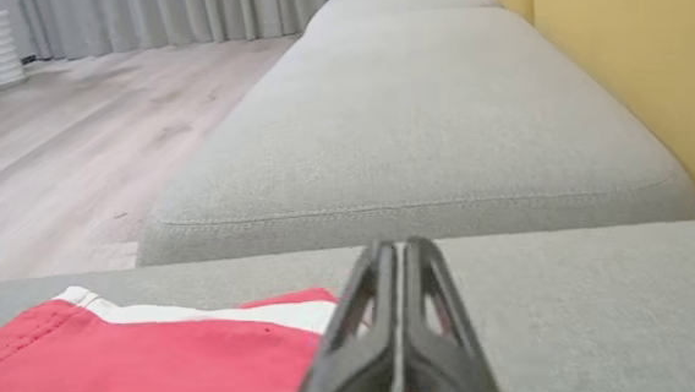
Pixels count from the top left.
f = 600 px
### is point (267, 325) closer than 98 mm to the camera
No.

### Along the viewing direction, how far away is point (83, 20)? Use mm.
Roughly 3658 mm.

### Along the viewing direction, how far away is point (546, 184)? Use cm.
Roughly 54.7 cm.

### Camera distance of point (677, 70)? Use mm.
Roughly 629 mm.

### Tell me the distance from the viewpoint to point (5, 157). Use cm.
Roughly 202.0 cm.

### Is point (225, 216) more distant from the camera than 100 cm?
No.

